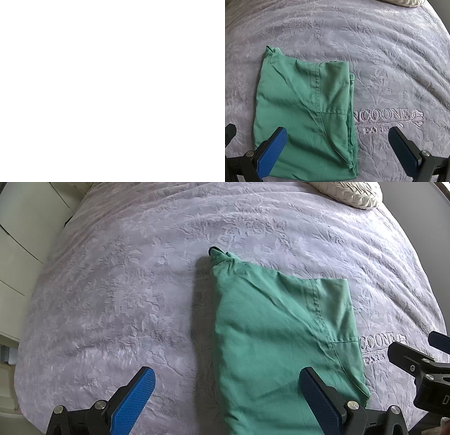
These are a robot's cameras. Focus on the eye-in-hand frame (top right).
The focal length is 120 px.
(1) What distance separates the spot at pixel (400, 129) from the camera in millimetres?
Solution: Roughly 256 mm
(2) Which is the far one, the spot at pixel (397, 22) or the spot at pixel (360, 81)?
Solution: The spot at pixel (397, 22)
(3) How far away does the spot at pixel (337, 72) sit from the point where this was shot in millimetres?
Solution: Roughly 262 mm
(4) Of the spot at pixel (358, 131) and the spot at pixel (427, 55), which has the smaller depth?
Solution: The spot at pixel (358, 131)
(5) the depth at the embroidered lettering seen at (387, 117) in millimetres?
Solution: Roughly 274 mm
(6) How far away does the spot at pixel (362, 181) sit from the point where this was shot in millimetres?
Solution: Roughly 213 mm
